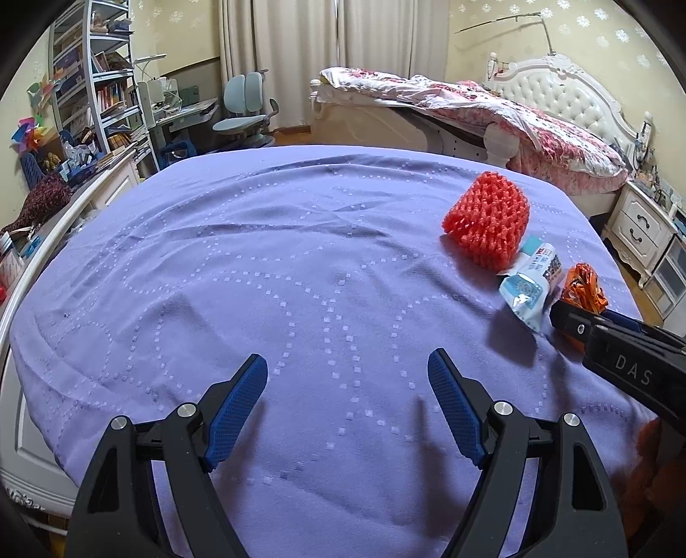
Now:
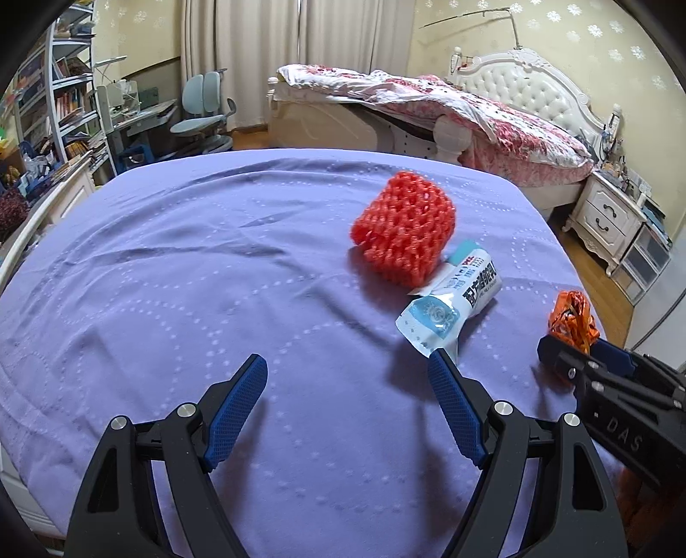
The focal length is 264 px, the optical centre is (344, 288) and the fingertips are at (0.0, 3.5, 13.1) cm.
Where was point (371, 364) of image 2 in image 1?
[475, 330]
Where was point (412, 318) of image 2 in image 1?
[506, 291]
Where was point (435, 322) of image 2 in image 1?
[524, 295]
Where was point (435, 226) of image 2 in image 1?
[517, 218]
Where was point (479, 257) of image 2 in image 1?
[548, 249]
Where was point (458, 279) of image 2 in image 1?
[536, 264]
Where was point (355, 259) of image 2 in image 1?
[447, 244]
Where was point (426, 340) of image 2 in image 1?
[519, 309]
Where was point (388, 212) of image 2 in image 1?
[480, 204]
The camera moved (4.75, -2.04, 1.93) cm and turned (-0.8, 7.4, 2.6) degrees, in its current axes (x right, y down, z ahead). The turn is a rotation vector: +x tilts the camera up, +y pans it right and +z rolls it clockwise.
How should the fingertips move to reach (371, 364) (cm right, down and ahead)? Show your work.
Same point in image 1: (475, 330)
Lens distortion: too large to triangulate
Depth ≈ 13.7 cm
Right of the camera = (x − centre x) × depth / focal length = (371 − 344) × 13.7 / 264 = 1.4 cm
Down from the camera = (y − centre y) × depth / focal length = (364 − 288) × 13.7 / 264 = 3.9 cm
From the fingertips = (right, down, depth) − fingertips = (1.4, 3.9, 13.7) − (0.0, 3.5, 13.1) = (1.4, 0.4, 0.6) cm
Would the fingertips close on that exact spot? yes
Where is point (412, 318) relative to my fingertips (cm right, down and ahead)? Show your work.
Same point in image 1: (506, 291)
Lens distortion: too large to triangulate
Depth ≈ 12.9 cm
Right of the camera = (x − centre x) × depth / focal length = (412 − 344) × 12.9 / 264 = 3.3 cm
Down from the camera = (y − centre y) × depth / focal length = (318 − 288) × 12.9 / 264 = 1.5 cm
From the fingertips = (right, down, depth) − fingertips = (3.3, 1.5, 12.9) − (0.0, 3.5, 13.1) = (3.3, -2.0, -0.2) cm
Would the fingertips close on that exact spot? no
